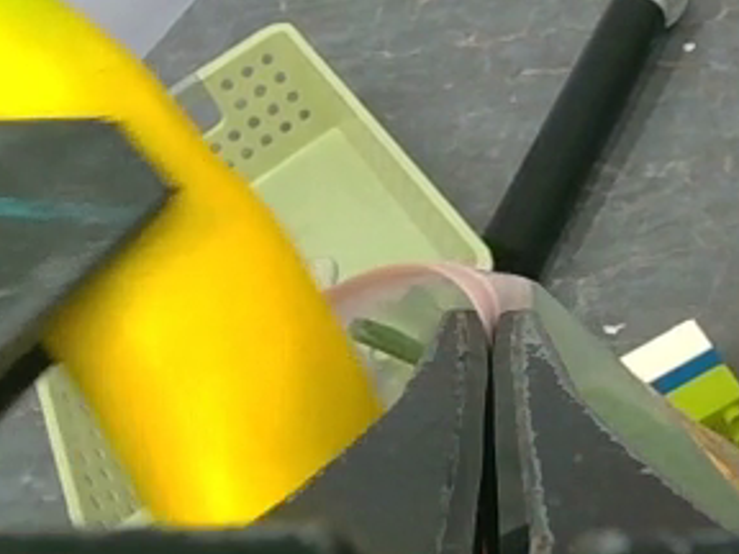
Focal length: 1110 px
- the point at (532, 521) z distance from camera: 8.0 centimetres
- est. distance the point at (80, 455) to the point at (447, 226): 19.8 centimetres
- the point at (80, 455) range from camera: 53.4 centimetres
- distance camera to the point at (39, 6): 14.1 centimetres
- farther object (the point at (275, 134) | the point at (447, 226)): the point at (275, 134)
